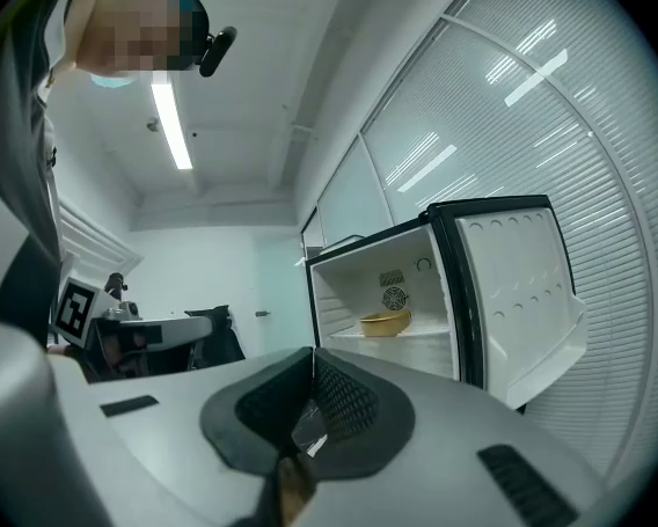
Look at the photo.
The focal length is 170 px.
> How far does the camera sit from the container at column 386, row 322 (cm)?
43 cm
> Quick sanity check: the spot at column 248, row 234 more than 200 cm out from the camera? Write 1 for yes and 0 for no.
1
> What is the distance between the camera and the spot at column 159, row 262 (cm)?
205 cm
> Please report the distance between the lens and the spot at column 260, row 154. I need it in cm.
248 cm
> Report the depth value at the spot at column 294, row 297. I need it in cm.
273 cm
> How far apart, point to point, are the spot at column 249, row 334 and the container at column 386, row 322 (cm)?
246 cm
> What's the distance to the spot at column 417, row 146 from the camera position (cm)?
85 cm
